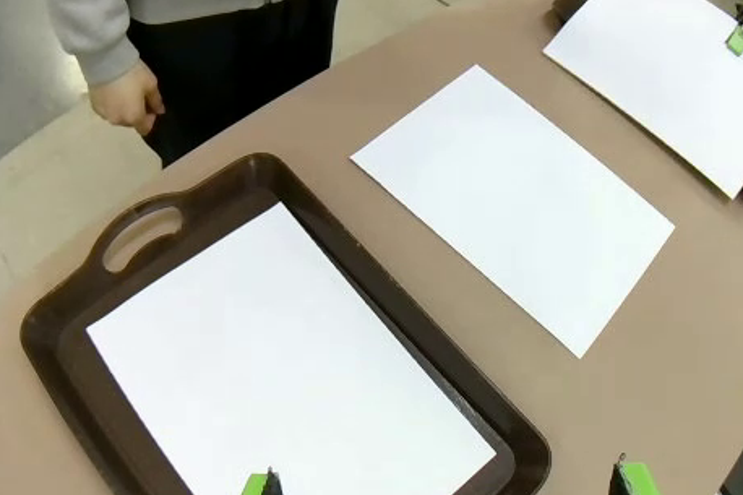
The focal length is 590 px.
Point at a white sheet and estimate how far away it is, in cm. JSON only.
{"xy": [644, 43], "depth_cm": 67.6}
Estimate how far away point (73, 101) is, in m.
1.52
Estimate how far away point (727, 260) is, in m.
0.62
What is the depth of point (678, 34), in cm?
67.1
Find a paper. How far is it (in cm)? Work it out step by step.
Location: (503, 185)
Edge pixels: (417, 109), (627, 292)
Apparent span = √((627 - 417)² + (292 - 109)²) = 279 px
Actual span ≈ 29.3 cm
Distance from the camera = focal length × actual span / apparent span = 590 × 29.3 / 279 = 62.0 cm
